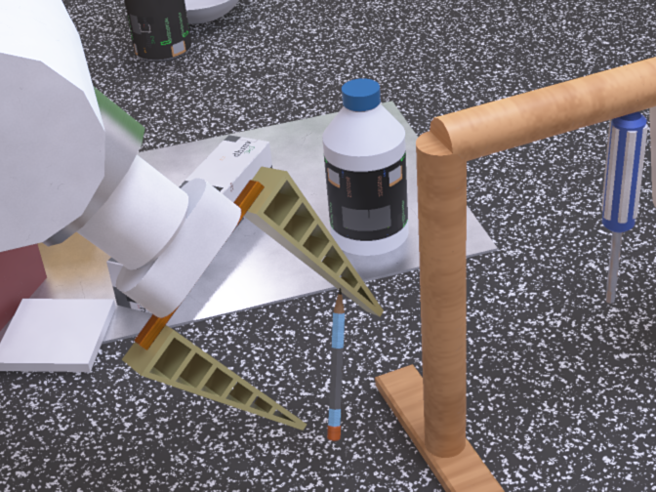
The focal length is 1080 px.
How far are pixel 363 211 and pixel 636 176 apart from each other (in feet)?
0.956

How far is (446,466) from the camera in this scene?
0.699 m

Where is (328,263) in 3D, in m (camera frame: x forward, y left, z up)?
(0.661, 0.000, -0.010)

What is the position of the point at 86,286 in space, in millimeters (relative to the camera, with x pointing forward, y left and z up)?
(898, 199, -33)

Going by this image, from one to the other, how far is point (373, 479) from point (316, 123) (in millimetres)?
470

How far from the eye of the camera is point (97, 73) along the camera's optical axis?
121.9 centimetres

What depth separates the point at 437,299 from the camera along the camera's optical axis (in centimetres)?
62.7

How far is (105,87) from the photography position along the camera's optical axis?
3.905 feet

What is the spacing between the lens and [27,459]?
2.457 ft

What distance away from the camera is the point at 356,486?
707mm

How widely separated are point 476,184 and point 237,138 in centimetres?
22.1

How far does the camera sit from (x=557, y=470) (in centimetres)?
70.5

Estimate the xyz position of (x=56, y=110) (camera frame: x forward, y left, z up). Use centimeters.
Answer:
(50.6, 12.6, 6.3)

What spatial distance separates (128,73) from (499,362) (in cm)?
61.4

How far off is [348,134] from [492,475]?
29.7 cm

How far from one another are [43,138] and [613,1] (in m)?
0.929

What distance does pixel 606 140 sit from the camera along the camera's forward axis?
3.373ft

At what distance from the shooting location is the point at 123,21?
132.7 cm
